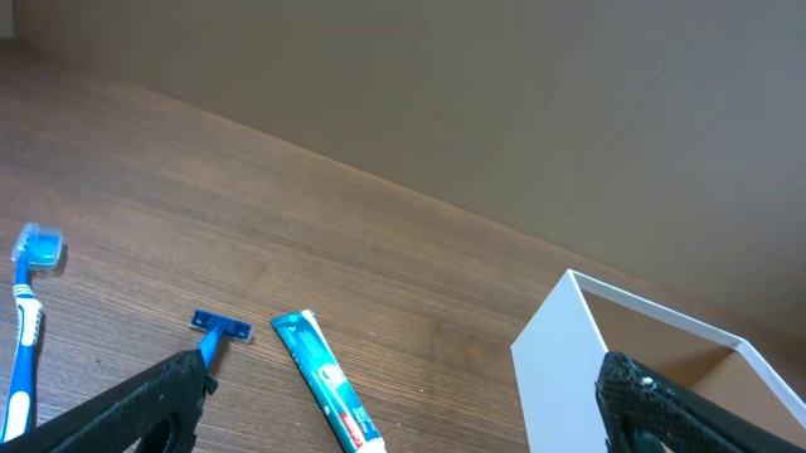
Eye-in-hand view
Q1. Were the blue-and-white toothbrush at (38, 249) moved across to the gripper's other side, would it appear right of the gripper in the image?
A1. Yes

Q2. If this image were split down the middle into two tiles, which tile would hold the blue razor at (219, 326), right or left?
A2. Left

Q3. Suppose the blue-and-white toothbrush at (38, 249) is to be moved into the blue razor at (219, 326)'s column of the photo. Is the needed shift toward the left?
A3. No

